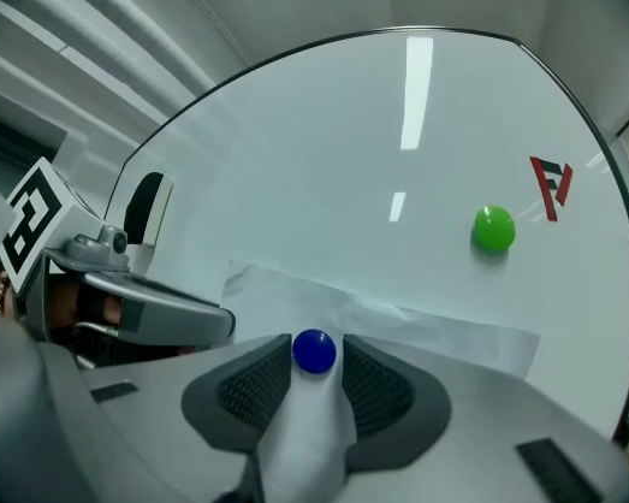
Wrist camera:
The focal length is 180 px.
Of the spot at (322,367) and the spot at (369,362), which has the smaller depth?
the spot at (369,362)

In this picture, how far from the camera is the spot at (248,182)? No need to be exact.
approx. 171 mm

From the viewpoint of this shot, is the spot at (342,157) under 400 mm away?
yes

